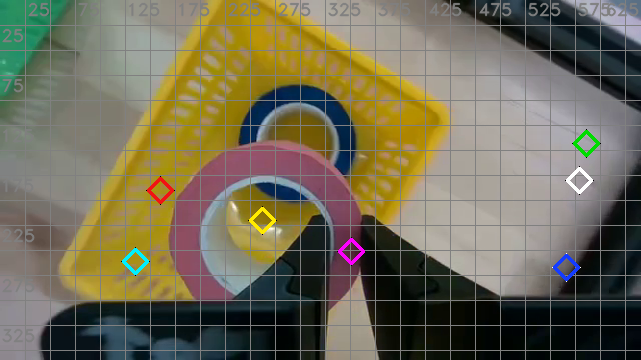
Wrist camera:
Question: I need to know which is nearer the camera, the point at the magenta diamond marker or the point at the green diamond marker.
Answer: The point at the magenta diamond marker

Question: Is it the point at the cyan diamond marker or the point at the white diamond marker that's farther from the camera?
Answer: The point at the white diamond marker

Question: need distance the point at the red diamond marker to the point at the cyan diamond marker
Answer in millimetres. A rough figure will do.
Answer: Approx. 40 millimeters

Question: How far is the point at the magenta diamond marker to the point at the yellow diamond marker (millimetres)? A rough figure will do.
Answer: Approx. 100 millimeters

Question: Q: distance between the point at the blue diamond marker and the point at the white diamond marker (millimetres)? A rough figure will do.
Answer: Approx. 58 millimeters

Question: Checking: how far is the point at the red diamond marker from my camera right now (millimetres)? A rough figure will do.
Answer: Approx. 178 millimeters

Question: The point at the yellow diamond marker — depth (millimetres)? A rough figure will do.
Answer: Approx. 196 millimeters

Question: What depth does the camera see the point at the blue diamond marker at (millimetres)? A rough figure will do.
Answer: Approx. 213 millimeters

